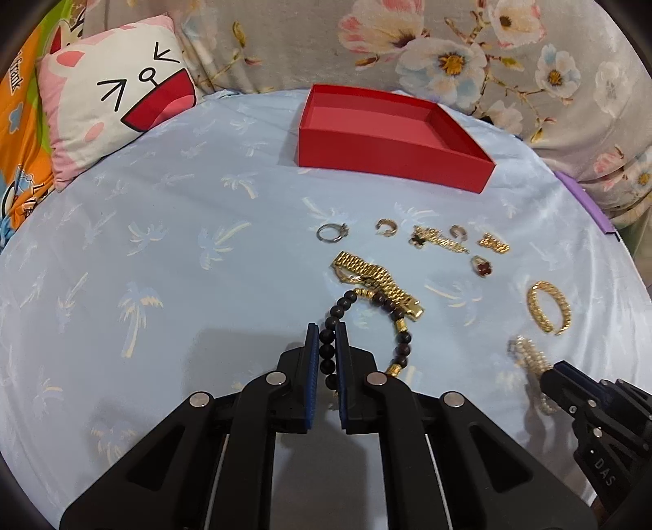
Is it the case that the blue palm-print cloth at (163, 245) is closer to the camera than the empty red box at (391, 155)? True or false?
True
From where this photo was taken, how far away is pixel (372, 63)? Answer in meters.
0.422 meters
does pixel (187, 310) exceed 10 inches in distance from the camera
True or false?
False
